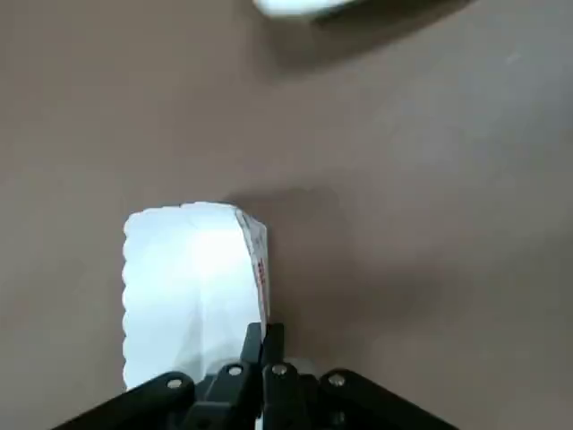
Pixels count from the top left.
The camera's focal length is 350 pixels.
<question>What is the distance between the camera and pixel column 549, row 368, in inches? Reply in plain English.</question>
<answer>The z-distance from the camera to pixel column 549, row 368 is 6.6 inches.</answer>
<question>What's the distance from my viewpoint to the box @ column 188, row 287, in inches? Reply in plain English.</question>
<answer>Looking through the camera, the box @ column 188, row 287 is about 6.9 inches away.</answer>
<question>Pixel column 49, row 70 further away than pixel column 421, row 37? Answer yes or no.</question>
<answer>yes</answer>
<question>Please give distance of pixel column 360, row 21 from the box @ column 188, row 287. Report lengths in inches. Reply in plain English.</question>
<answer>From pixel column 360, row 21 to the box @ column 188, row 287 it is 6.6 inches.</answer>
